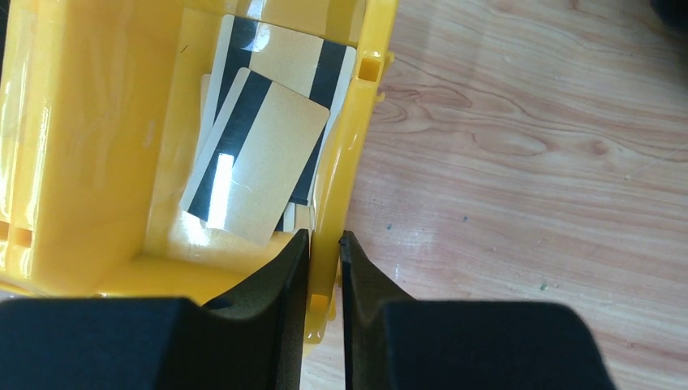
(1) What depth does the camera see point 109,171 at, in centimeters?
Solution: 15.7 centimeters
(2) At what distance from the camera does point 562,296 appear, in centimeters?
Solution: 21.5 centimeters
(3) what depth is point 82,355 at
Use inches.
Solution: 1.2 inches
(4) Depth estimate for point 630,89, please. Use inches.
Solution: 7.7 inches
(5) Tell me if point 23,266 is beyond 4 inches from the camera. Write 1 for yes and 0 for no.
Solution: 1
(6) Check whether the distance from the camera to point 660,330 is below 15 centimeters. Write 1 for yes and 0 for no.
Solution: 0
